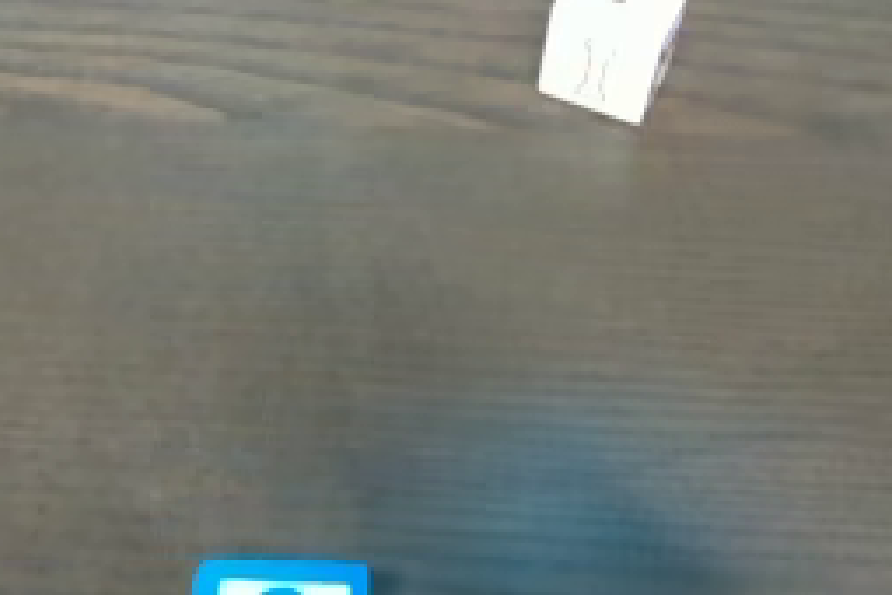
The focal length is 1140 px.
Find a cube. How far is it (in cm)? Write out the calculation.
Position in the image: (620, 8)
Edge pixels: (549, 19), (670, 56)
Apparent span = √((670 − 549)² + (56 − 19)²) = 127 px
Real span ≈ 3.3 cm
Depth = focal length × real span ÷ apparent span = 1140 × 3.3 ÷ 127 = 29.6 cm
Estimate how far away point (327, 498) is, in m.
0.239
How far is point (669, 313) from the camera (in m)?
0.273
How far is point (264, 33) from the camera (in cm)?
33.4
